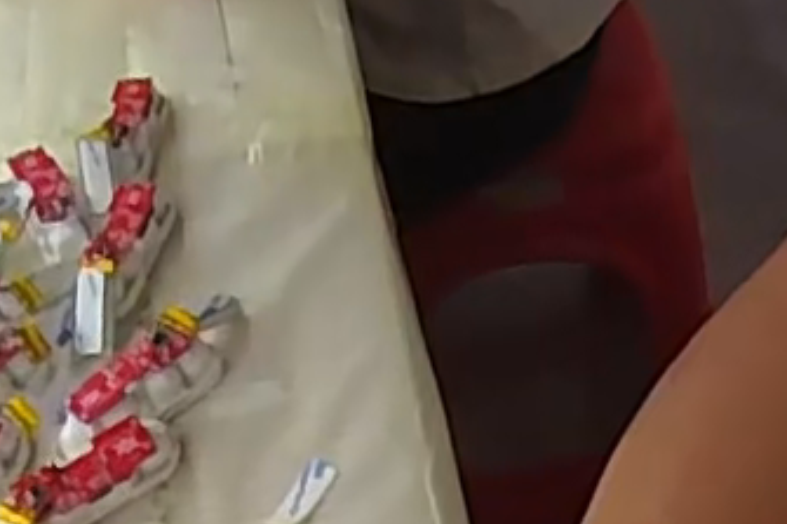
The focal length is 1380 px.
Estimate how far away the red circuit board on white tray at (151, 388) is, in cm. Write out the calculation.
Opposite edges: (58, 459), (241, 305)
Physical span ≈ 7.9 cm
Apparent span = √((241 − 58)² + (459 − 305)²) = 239 px
Depth = focal length × physical span / apparent span = 1380 × 7.9 / 239 = 45.6 cm
